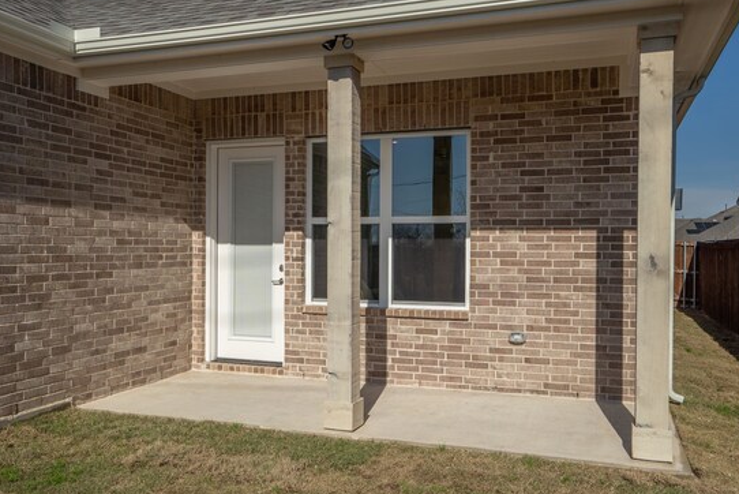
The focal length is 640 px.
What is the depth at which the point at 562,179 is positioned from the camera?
6.03 metres

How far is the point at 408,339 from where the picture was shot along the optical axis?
6497mm

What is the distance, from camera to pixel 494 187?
6254 millimetres

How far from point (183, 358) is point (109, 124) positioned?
8.62 ft

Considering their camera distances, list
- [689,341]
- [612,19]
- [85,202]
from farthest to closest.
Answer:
[689,341], [85,202], [612,19]

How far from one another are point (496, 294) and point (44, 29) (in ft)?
14.9

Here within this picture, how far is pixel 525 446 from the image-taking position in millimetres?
4644

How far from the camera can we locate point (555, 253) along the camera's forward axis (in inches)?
239

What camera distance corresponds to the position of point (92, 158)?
5960 millimetres

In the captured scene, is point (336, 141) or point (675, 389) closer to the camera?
point (336, 141)

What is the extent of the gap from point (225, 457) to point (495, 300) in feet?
9.82

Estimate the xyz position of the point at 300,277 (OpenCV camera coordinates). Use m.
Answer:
(-0.73, 0.33, 6.86)

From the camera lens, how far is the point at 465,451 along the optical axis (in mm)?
4562

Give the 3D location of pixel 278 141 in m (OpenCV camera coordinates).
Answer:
(-0.98, -1.15, 7.02)

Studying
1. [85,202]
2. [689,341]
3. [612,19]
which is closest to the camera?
[612,19]

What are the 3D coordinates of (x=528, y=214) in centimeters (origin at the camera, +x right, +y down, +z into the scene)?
(152, -31, 615)

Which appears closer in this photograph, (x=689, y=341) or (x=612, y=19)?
(x=612, y=19)

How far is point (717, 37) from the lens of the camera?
468 cm

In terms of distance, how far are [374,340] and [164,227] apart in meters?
2.51

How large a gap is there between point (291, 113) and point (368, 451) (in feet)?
12.3

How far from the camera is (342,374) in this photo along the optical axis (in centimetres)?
498

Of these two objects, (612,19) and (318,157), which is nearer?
(612,19)

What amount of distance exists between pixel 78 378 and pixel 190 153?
2.66 meters
